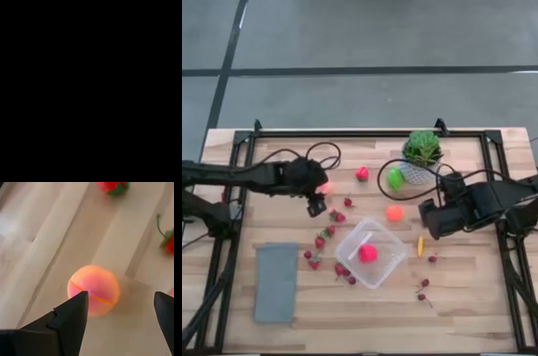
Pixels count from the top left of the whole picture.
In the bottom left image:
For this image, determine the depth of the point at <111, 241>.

20.3 cm or so.

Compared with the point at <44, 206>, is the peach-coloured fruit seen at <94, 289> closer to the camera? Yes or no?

yes

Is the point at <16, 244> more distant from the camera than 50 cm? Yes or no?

no

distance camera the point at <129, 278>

Around 18.6 cm.

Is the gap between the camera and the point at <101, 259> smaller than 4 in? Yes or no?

no

